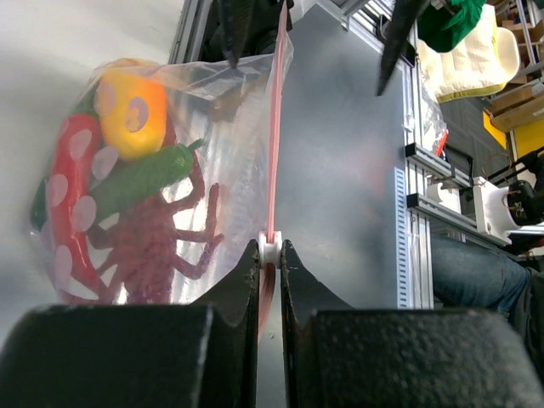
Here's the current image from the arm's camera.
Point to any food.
(137, 182)
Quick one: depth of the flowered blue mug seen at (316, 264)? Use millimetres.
I can't answer that: there isn't a flowered blue mug in the photo.
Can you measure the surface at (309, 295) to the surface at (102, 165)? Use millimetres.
The Euclidean distance from the surface at (309, 295) to the surface at (102, 165) measures 244 mm.
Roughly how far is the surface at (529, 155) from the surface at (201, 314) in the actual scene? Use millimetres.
The estimated distance from the surface at (201, 314) to the surface at (529, 155) is 2937 mm.
